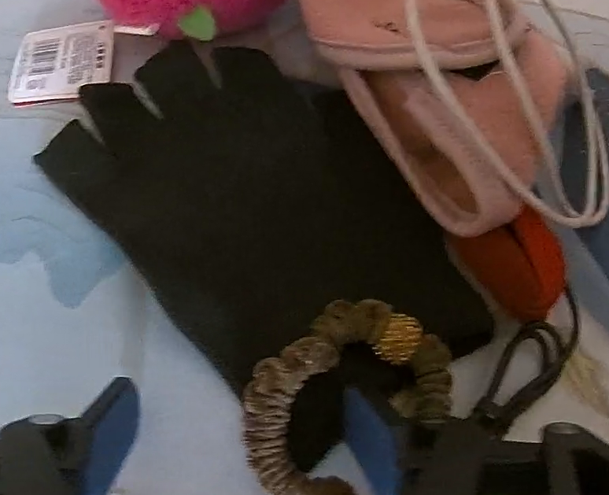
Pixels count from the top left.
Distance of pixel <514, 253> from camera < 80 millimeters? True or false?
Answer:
false
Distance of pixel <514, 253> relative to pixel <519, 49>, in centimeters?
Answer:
approx. 6.4 centimeters
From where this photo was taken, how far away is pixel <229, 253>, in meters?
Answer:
approx. 0.184 meters
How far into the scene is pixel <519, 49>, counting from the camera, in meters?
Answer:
approx. 0.172 meters
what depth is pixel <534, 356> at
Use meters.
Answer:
approx. 0.186 meters
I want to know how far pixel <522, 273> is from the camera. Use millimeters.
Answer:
approx. 178 millimeters
